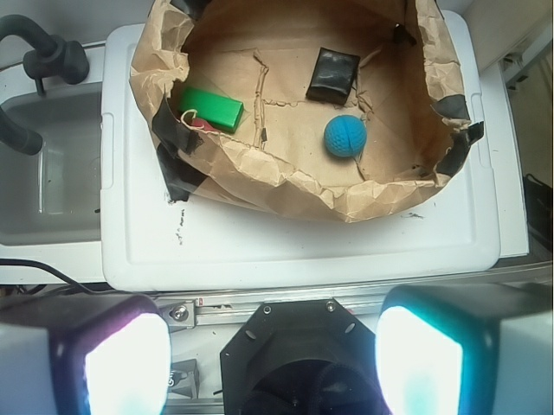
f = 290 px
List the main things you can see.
Paper bag, blue ball, green block, black object, white lid, sink, faucet, gripper
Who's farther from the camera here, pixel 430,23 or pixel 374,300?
Pixel 374,300
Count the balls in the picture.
One
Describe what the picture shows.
An open brown paper bag holding a blue ball, a green block and a small black object sits on a white plastic surface beside a grey sink, with a gripper in the foreground.
